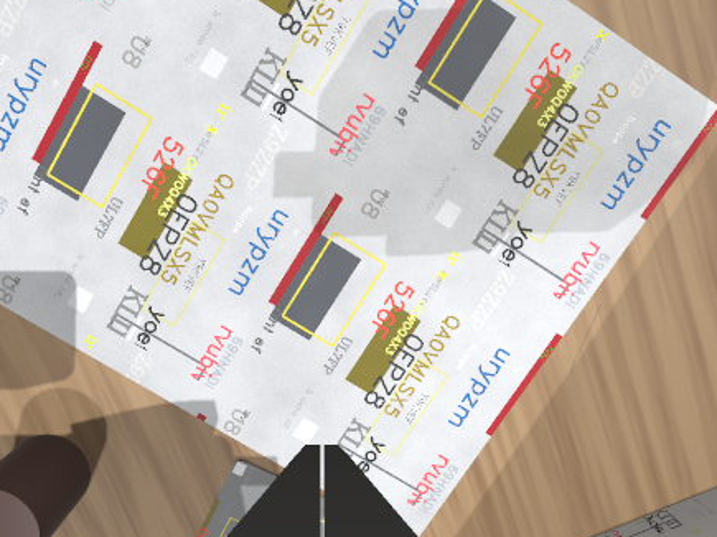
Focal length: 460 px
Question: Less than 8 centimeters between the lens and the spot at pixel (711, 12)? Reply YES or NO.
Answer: NO.

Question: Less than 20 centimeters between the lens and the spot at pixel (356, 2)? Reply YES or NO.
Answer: YES.

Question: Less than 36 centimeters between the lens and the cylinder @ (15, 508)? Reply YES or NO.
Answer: YES.

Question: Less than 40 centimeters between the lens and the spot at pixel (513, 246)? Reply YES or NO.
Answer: YES.

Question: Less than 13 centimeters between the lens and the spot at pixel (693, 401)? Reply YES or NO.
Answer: NO.

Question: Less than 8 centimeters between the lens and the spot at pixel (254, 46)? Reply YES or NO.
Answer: NO.

